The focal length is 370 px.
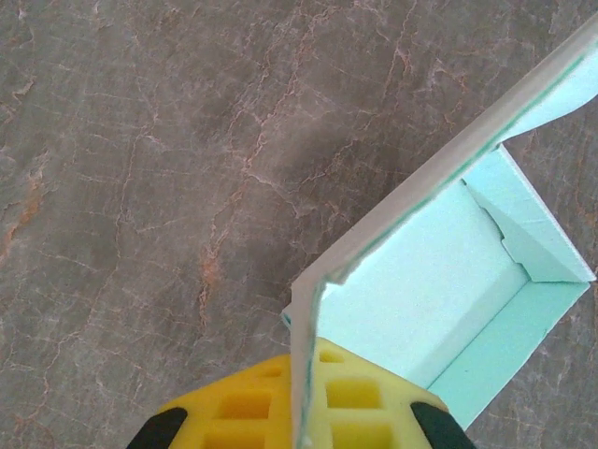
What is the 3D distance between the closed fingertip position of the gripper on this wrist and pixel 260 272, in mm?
126

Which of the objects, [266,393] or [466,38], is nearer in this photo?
[266,393]

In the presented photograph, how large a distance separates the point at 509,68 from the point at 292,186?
198 millimetres

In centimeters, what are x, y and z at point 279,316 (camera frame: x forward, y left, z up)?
(21.7, 0.9, -5.4)

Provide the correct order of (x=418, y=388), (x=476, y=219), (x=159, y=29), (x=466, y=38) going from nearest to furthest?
(x=418, y=388) → (x=159, y=29) → (x=476, y=219) → (x=466, y=38)

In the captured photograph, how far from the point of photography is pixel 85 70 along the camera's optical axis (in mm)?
209

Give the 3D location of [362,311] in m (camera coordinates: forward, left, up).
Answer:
(0.217, -0.040, -0.050)

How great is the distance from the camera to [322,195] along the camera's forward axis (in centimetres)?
23.2

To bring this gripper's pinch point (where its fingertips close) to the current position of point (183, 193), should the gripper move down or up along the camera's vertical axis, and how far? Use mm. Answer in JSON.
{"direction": "up", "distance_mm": 53}

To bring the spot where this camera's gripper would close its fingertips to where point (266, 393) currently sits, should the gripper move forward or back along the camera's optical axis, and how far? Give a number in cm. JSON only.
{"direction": "back", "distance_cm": 2.3}

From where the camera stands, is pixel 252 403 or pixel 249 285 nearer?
pixel 252 403

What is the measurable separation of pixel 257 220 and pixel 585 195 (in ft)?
0.836

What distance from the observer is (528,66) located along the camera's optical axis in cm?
28.3

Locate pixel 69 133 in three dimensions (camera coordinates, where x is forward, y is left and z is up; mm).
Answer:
(203, 125, 51)

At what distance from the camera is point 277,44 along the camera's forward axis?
0.779ft

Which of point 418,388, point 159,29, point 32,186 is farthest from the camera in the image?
point 159,29

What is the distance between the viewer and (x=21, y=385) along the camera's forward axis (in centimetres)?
18.3

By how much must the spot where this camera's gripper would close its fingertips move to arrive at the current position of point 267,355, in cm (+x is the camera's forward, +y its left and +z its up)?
(11.9, 1.7, -4.1)

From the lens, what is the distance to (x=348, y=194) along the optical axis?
236 millimetres

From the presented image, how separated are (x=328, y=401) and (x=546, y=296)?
222 mm

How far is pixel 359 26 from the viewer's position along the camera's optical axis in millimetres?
253

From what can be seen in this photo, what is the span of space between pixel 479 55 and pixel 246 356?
270mm

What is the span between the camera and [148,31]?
21.9 cm

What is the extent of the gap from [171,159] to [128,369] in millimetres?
118

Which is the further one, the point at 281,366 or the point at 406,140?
the point at 406,140

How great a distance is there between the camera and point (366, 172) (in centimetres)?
24.1

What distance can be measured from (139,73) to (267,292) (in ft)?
0.490
